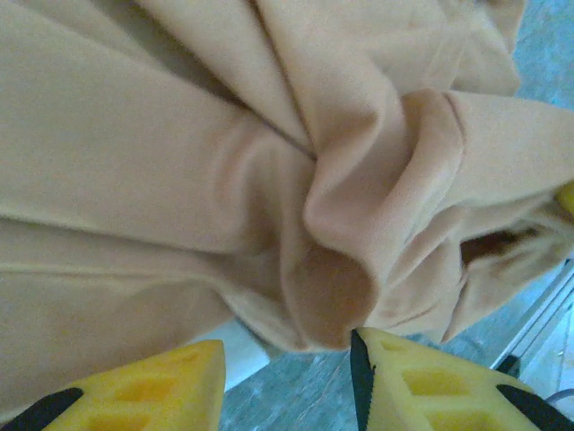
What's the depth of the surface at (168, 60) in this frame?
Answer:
Maybe 3.5 inches.
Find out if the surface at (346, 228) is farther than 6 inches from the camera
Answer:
No
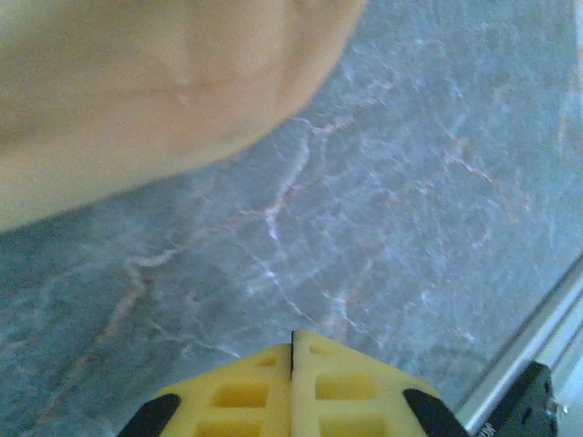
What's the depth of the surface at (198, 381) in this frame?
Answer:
Maybe 2.6 inches.
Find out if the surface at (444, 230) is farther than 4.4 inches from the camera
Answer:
Yes
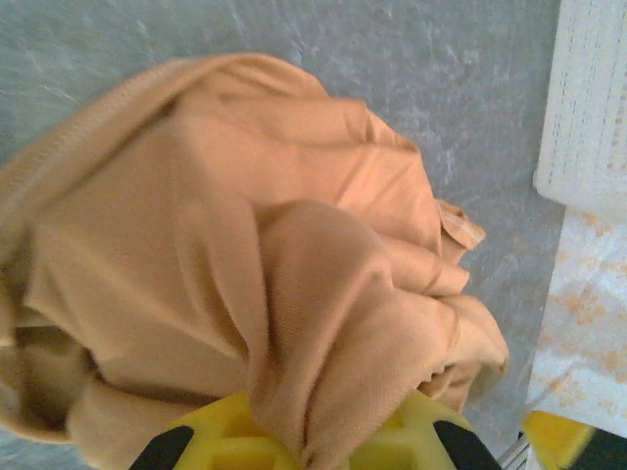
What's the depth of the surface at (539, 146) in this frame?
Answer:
Maybe 17.6 inches.
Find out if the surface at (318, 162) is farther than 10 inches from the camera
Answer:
No
